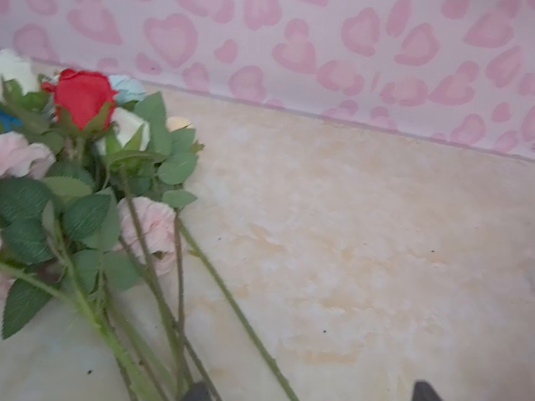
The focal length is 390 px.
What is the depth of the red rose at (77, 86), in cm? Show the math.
Real span ≈ 4.9 cm
Opposite edges: (67, 68), (95, 116)
Apparent span = √((95 − 67)² + (116 − 68)²) = 56 px
Depth = focal length × real span ÷ apparent span = 390 × 4.9 ÷ 56 = 34.1 cm
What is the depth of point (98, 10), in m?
0.53
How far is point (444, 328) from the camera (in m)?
0.40
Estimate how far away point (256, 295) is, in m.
0.37
